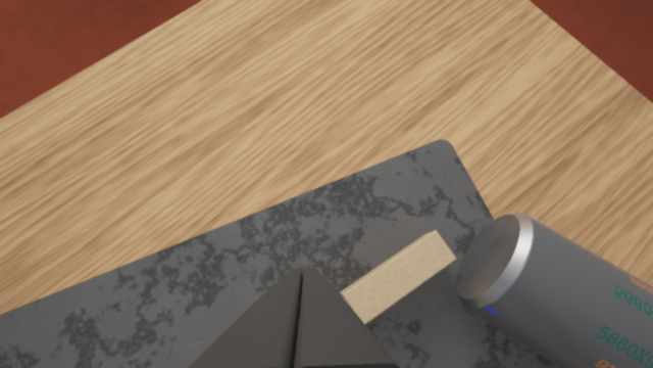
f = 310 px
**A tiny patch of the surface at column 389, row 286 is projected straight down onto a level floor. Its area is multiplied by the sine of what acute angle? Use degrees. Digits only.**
90

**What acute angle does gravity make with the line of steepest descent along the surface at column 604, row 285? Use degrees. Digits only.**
76

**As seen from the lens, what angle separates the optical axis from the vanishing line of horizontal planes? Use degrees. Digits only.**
74

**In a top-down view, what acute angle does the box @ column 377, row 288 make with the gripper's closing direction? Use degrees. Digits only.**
31

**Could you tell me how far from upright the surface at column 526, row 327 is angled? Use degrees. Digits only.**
32

